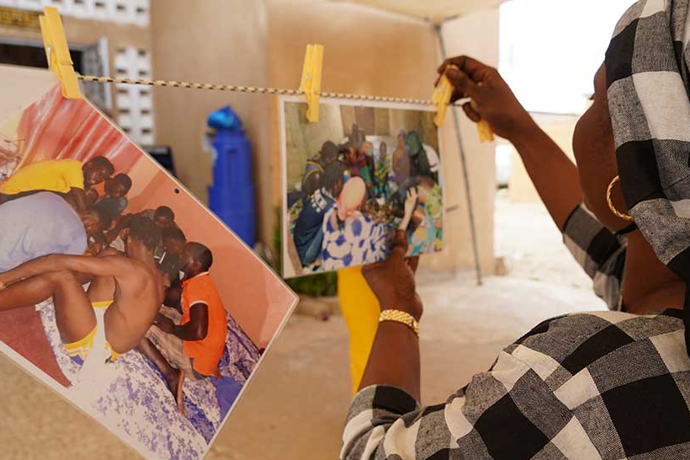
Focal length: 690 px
Question: Where along the depth axis is the spot at pixel (x=188, y=420), counting from the camera?
A) 0.69 m B) 1.04 m
Answer: A

Question: How much greater is the camera distance to the yellow clothespin located at (x=58, y=52) than to the spot at pixel (x=673, y=108)?
A) 0.03 m B) 0.02 m C) 0.11 m D) 0.06 m
Answer: C

Question: Range to the clothesline string located at (x=250, y=90)?
A) 0.45 m B) 0.77 m
Answer: B

Question: How much farther than the spot at pixel (x=676, y=98) is the spot at pixel (x=72, y=141) from the camera?
A) 0.13 m B) 0.03 m C) 0.06 m
Answer: A

